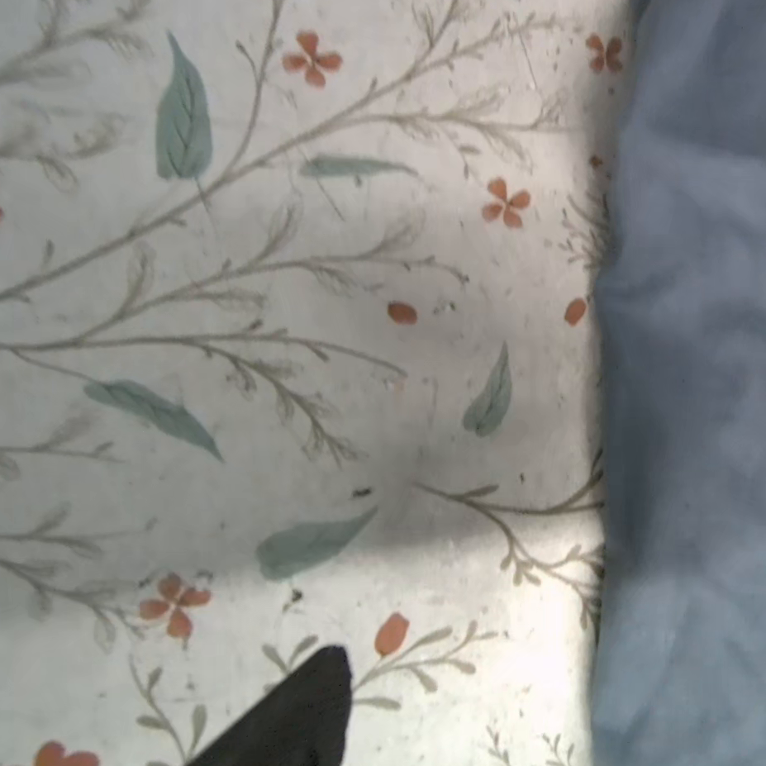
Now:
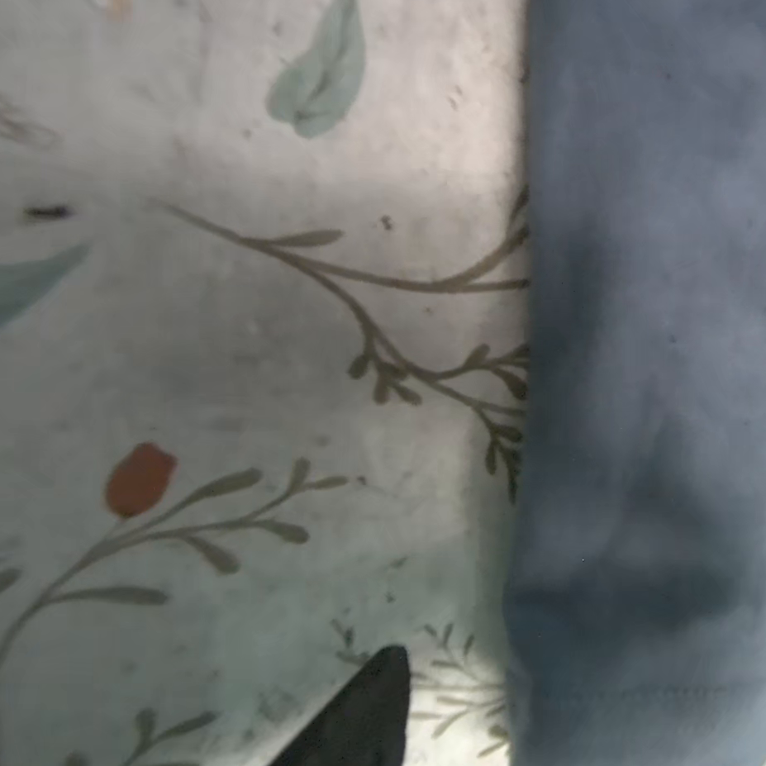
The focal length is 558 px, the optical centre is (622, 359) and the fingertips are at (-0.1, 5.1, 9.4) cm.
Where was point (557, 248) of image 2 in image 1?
[619, 484]
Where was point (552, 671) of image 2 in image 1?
out of view
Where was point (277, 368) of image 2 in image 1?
[462, 566]
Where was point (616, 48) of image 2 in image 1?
[651, 370]
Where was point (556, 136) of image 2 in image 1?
[617, 422]
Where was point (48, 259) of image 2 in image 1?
[360, 516]
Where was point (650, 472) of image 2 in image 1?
[683, 634]
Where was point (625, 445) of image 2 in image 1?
[665, 615]
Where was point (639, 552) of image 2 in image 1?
[680, 690]
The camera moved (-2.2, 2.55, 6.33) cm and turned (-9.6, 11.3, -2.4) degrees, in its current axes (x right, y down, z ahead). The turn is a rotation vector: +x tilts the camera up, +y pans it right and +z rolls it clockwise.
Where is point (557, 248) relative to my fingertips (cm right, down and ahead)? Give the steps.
Match in image 1: (619, 484)
Lens distortion: small, but non-square pixels can throw off triangulation
Estimated depth ≈ 10.0 cm
Right of the camera = (x - centre x) * depth / focal length = (557 - 622) * 10.0 / 558 = -1.2 cm
Down from the camera = (y - centre y) * depth / focal length = (248 - 359) * 10.0 / 558 = -2.0 cm
Offset = (right, down, depth) - fingertips = (-1.2, -2.0, 10.0) - (-0.1, 5.1, 9.4) = (-1.1, -7.1, 0.6) cm
Would closing now pinch that exact spot? no
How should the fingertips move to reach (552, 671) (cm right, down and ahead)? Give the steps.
Match in image 1: out of view, so can't triangulate
Estimated depth ≈ 10.4 cm
Right of the camera ≈ -1.3 cm
Down from the camera ≈ 5.4 cm
Offset = (right, down, depth) - fingertips = (-1.3, 5.4, 10.4) - (-0.1, 5.1, 9.4) = (-1.2, 0.3, 1.0) cm
Would closing now pinch that exact spot? maybe
